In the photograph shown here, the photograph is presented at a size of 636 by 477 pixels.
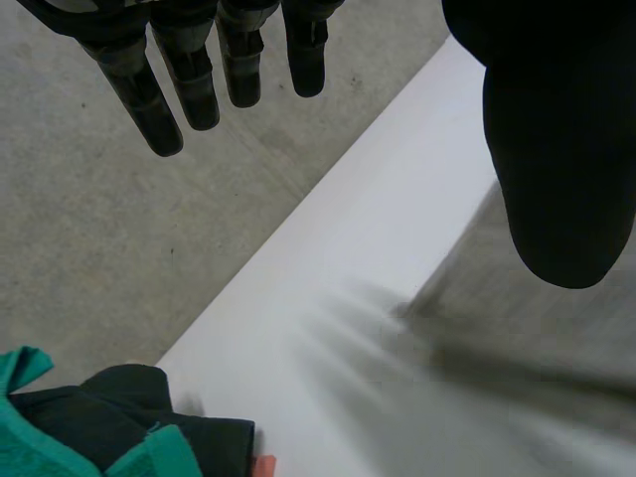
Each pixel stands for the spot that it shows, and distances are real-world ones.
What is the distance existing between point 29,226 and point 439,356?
538 millimetres

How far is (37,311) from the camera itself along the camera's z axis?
525mm

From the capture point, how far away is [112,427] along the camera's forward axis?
21.0 cm

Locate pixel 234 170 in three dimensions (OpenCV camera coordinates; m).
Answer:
(-0.134, -0.113, 0.614)

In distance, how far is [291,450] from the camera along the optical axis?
0.266 m

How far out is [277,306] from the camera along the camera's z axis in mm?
436

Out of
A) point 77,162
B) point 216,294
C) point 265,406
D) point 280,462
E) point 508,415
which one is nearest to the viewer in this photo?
point 508,415

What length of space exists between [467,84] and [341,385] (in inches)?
16.59

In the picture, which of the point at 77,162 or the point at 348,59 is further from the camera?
the point at 348,59

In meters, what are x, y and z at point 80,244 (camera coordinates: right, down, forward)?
(-0.330, 0.004, 0.537)

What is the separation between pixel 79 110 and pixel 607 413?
0.618 metres

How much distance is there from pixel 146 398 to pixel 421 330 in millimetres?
217

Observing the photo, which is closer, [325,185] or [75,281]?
[75,281]

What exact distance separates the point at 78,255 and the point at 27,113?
0.192 m

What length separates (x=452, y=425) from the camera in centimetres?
20.3

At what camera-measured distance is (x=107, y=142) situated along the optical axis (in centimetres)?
53.5

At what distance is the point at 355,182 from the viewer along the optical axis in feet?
1.780

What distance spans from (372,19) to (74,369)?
28.99 inches

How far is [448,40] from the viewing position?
746 millimetres

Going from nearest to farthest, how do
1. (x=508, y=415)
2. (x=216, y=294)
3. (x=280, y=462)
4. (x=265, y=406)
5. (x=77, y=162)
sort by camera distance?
(x=508, y=415), (x=280, y=462), (x=265, y=406), (x=77, y=162), (x=216, y=294)

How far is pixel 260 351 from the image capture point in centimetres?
39.1

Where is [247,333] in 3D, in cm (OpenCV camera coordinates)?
(-8.0, 10.4, 44.1)

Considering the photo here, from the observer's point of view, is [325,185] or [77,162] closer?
[77,162]
